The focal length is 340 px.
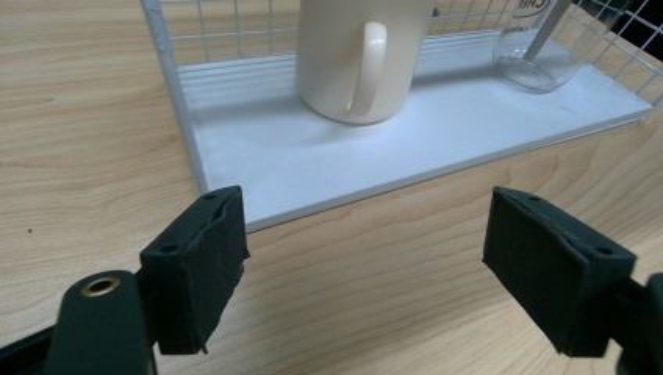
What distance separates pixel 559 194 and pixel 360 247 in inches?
6.33

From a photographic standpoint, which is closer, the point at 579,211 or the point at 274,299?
the point at 274,299

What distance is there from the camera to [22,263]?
6.59 inches

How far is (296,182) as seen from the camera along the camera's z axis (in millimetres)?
203

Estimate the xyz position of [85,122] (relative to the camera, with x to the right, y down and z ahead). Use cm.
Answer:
(-16.7, -4.4, 22.9)

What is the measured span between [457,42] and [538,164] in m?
0.148

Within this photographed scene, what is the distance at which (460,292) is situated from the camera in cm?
19.0

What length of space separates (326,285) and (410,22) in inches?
5.99

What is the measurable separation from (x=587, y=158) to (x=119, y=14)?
0.433m

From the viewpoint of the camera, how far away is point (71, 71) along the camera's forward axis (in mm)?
259

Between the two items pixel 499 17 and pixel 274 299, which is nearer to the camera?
pixel 274 299

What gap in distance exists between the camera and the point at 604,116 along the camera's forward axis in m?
0.289

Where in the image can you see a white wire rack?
[168,74]

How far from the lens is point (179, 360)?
14.9 centimetres

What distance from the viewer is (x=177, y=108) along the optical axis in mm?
116

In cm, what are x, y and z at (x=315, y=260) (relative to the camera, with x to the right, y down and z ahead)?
(-0.9, 4.1, 19.1)

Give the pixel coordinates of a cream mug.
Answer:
(360, 60)

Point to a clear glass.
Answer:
[540, 60]

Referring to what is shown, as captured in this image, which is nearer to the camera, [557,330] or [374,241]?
[557,330]

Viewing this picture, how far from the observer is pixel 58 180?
19.8cm
